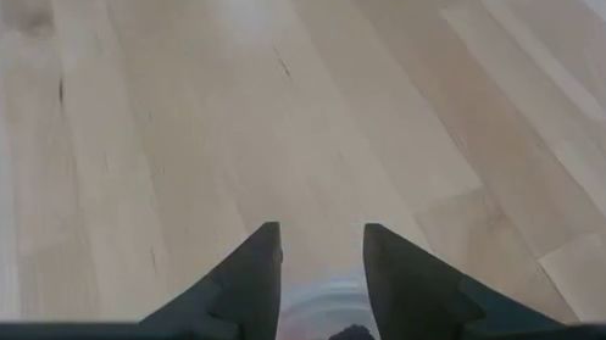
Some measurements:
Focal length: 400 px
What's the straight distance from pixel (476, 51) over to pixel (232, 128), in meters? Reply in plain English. The Euclidean distance from pixel (476, 51) to pixel (232, 128) measures 0.180 meters.
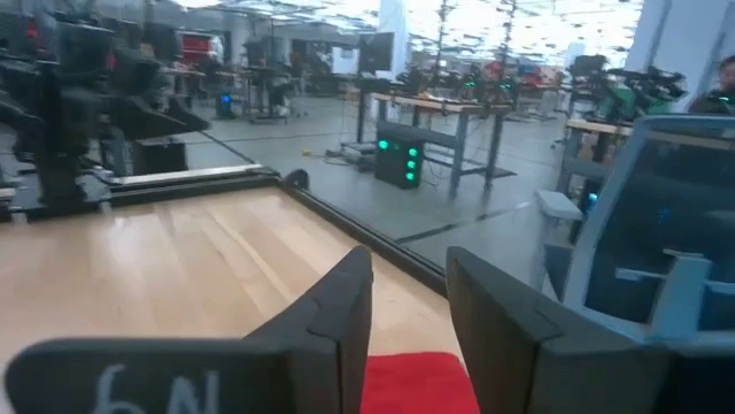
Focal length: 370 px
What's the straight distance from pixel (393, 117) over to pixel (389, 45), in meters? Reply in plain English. The Euclidean distance from pixel (393, 117) to pixel (389, 45) measures 0.888 meters.
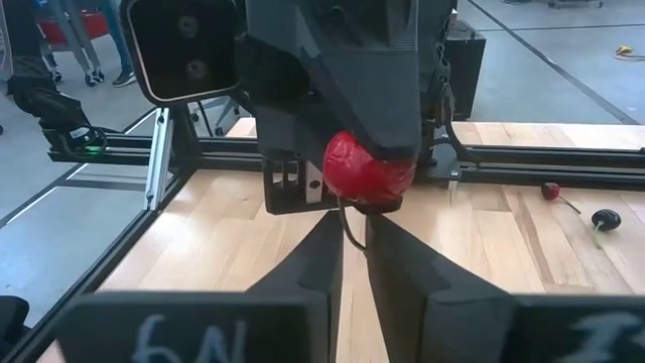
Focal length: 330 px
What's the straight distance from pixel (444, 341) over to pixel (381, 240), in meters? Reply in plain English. The Euclidean distance from pixel (444, 341) to pixel (381, 240) measures 0.035 meters.
